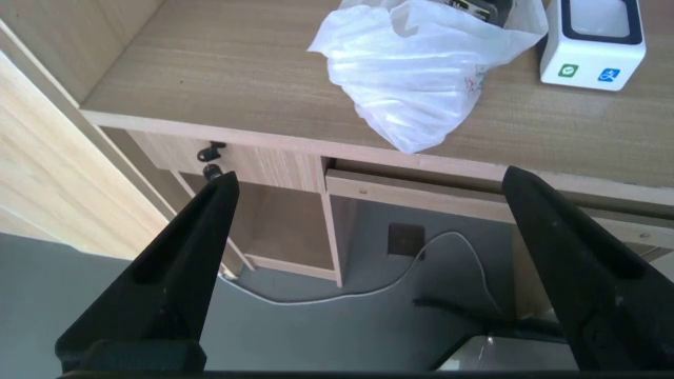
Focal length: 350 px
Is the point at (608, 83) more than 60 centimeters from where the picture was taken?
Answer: No
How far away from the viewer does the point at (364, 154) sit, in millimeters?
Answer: About 378 millimeters.
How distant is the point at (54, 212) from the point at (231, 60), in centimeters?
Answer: Around 57.3 centimeters.
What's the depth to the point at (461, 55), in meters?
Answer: Close to 0.318 meters.
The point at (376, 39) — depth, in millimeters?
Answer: Depth: 310 millimeters.
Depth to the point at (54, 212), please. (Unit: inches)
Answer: It's roughly 28.5 inches from the lens.
